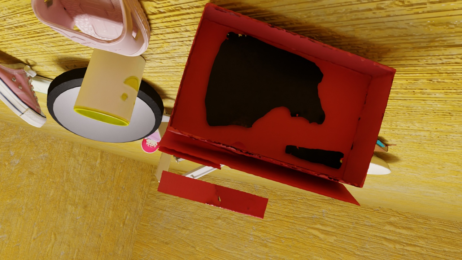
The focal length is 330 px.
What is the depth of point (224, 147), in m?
0.87
